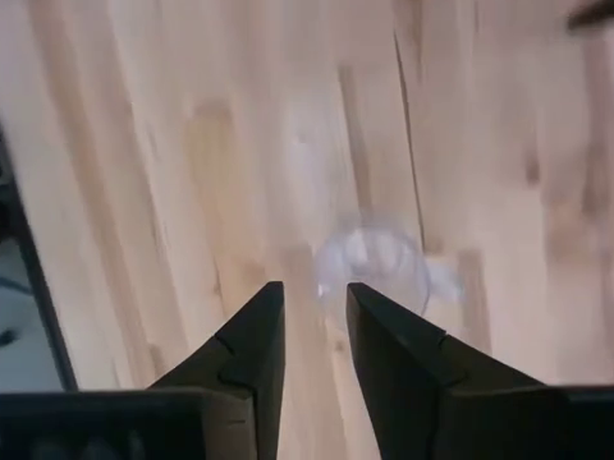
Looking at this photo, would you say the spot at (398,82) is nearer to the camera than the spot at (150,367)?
Yes.
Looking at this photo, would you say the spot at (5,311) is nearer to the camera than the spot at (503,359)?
No.
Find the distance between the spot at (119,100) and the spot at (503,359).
386 millimetres.
